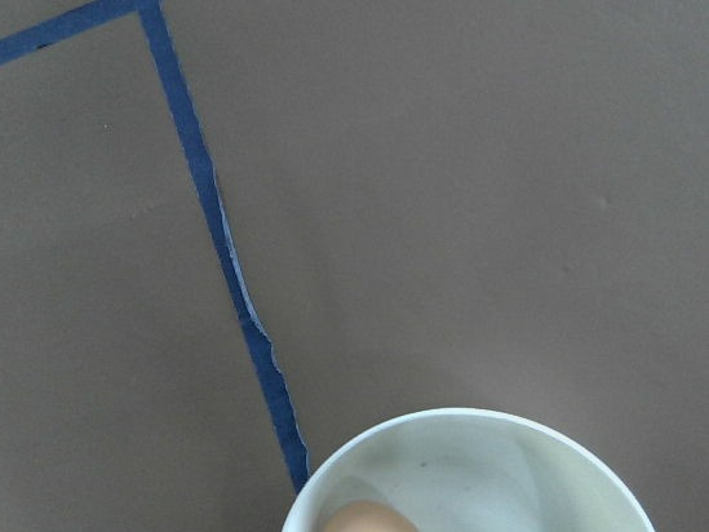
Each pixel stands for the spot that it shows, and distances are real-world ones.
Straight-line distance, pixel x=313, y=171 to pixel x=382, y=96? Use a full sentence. The segment joining pixel x=313, y=171 and pixel x=382, y=96 has a length of 3.9 centimeters.
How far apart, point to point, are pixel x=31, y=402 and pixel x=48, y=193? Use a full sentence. Between pixel x=31, y=402 and pixel x=48, y=193, the distance is 8.7 centimeters.
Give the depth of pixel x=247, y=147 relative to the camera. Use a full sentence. The photo places pixel x=247, y=147 at a depth of 23.7 centimeters.
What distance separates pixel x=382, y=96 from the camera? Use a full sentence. In camera coordinates, pixel x=382, y=96 has a depth of 23.1 centimeters.
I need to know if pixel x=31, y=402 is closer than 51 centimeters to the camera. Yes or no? Yes
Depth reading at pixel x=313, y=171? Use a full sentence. From where the picture was taken, pixel x=313, y=171 is about 23.4 centimeters away.
